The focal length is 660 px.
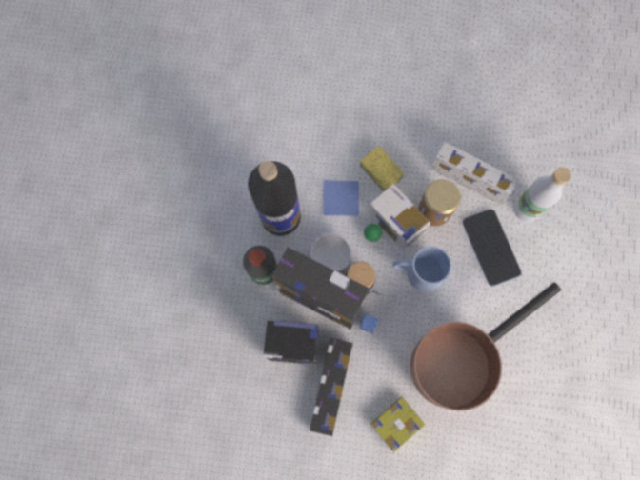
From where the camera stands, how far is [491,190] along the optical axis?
4.596 ft

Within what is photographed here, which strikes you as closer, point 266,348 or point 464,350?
point 266,348

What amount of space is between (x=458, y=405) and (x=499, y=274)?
11.29 inches

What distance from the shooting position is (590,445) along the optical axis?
1.327m

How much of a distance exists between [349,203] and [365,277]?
21.1 centimetres

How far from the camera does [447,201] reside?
1.334 metres

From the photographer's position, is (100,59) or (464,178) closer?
(464,178)

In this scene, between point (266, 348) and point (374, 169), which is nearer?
point (266, 348)

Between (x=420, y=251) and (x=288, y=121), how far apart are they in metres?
0.435

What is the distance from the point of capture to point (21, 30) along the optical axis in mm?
1559

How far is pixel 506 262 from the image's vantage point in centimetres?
140.7

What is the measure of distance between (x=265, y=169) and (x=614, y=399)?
2.807ft

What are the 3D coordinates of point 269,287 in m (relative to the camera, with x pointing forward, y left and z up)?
(1.411, 0.108, -0.100)

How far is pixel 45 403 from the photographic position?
136.3cm

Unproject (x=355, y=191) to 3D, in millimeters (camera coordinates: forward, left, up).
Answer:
(1452, -79, 106)

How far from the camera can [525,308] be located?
4.209ft

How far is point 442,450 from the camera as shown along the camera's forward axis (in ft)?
4.360
